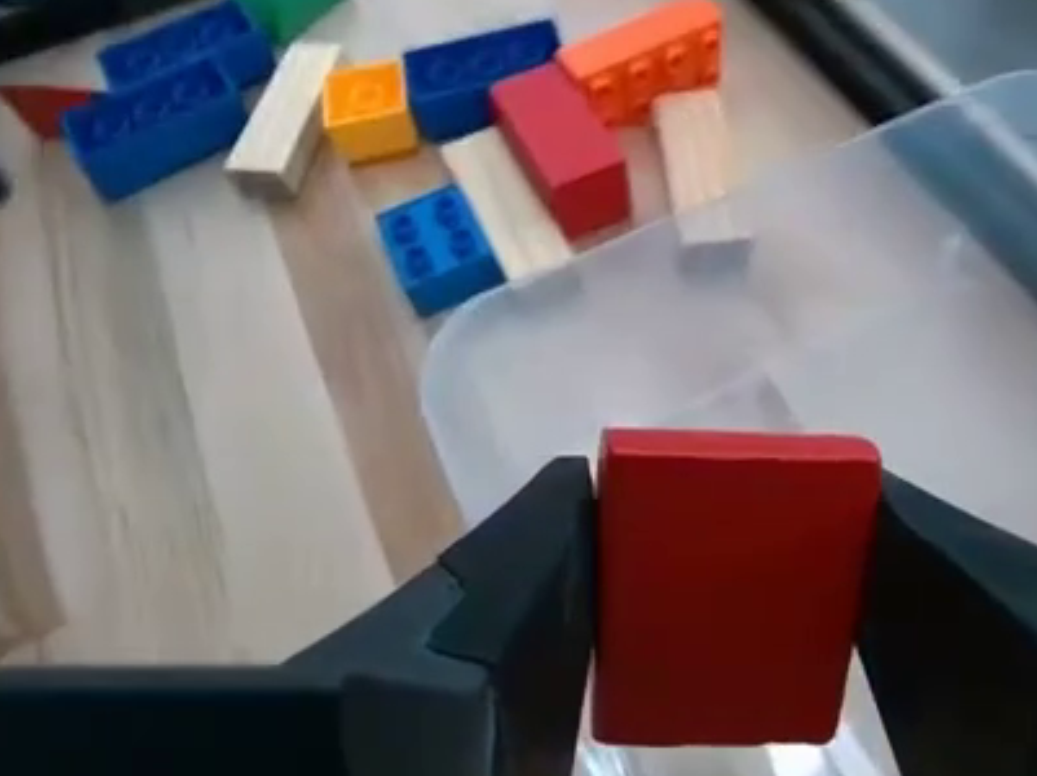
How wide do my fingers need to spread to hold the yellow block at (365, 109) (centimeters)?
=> Edge to edge, the yellow block at (365, 109) spans 3.2 centimetres.
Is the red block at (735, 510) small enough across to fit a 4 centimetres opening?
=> Yes
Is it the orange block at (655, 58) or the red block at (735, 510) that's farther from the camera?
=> Of the orange block at (655, 58) and the red block at (735, 510), the one sitting further away is the orange block.
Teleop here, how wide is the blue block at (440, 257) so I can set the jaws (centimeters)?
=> To fit around the blue block at (440, 257), the fingers should spread 3.1 centimetres.
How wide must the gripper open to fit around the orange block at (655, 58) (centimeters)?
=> A gripper closing on the orange block at (655, 58) needs an opening of about 3.0 centimetres.
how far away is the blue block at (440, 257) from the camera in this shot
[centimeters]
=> In camera coordinates, the blue block at (440, 257) has a depth of 28.7 centimetres.
